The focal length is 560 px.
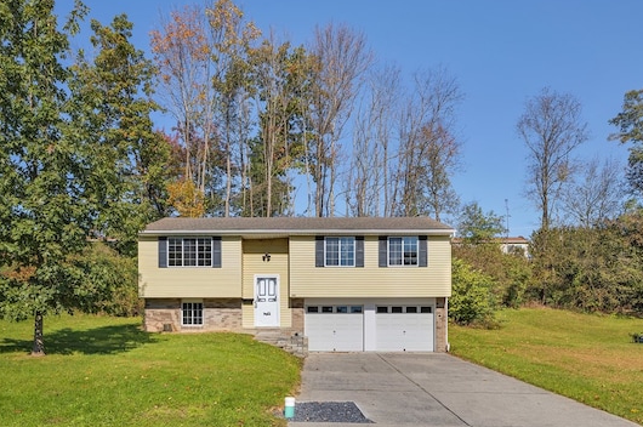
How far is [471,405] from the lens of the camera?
11771 millimetres

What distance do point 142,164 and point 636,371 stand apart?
27094mm

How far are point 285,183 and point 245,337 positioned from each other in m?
20.1

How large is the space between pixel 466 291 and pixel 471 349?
27.3 ft

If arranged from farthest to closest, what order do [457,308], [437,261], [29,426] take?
1. [457,308]
2. [437,261]
3. [29,426]

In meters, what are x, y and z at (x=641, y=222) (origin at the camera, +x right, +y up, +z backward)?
(23.80, -0.67, -41.99)

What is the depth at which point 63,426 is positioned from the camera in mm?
8021

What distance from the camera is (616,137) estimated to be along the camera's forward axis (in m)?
45.4

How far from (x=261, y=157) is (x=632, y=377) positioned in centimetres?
2788

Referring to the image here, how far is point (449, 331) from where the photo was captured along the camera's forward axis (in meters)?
28.1

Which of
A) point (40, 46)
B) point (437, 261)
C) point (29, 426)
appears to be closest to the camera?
point (29, 426)

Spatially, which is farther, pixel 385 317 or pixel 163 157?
pixel 163 157

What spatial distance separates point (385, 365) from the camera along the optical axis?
18.6 m

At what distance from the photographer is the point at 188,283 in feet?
73.7

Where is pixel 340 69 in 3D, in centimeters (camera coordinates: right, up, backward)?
(123, 943, -3633)

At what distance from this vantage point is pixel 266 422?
9.00m

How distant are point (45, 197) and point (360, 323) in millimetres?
13580

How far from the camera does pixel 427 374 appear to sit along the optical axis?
16.6 m

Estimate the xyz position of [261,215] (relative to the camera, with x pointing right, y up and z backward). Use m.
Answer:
(-4.17, -0.12, -38.46)

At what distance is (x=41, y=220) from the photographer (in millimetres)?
14179

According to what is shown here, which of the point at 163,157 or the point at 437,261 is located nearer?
the point at 437,261

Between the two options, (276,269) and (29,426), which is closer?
(29,426)

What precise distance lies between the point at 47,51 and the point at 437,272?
15.9 m
